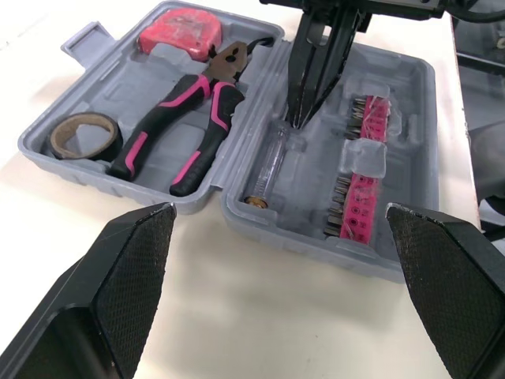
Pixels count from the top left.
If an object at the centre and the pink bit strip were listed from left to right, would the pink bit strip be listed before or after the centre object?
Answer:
before
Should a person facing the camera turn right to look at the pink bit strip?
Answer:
yes
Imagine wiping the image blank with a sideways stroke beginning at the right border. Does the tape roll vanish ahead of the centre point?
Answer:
no
